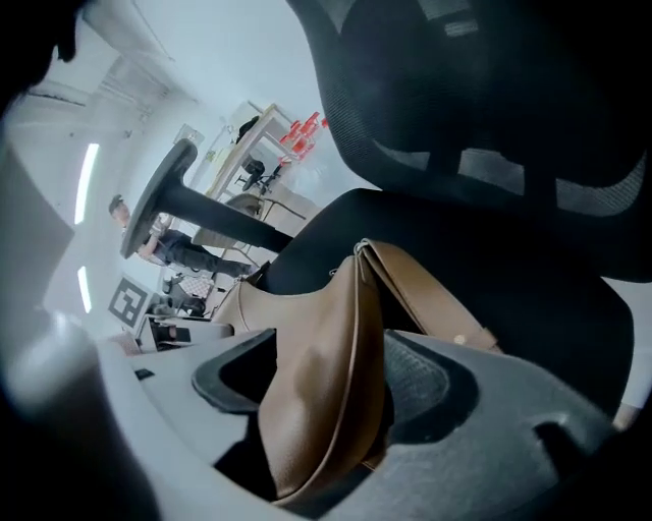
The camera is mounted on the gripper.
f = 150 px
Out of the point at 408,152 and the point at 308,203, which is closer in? point at 408,152
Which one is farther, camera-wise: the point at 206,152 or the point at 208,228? point at 206,152
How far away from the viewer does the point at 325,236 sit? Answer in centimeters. 25.5
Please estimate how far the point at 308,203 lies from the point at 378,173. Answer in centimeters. 121.3
